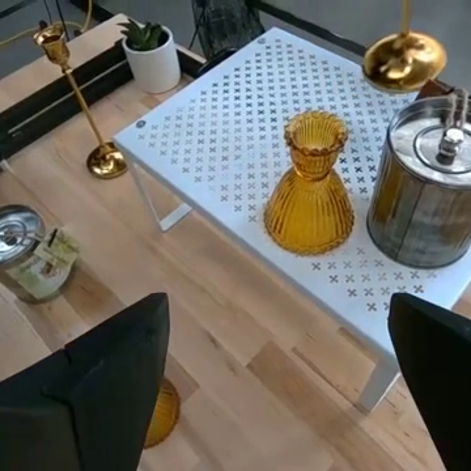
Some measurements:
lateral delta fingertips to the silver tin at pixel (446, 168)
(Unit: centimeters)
right by 10.6cm
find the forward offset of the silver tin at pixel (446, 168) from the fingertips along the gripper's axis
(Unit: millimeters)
148mm
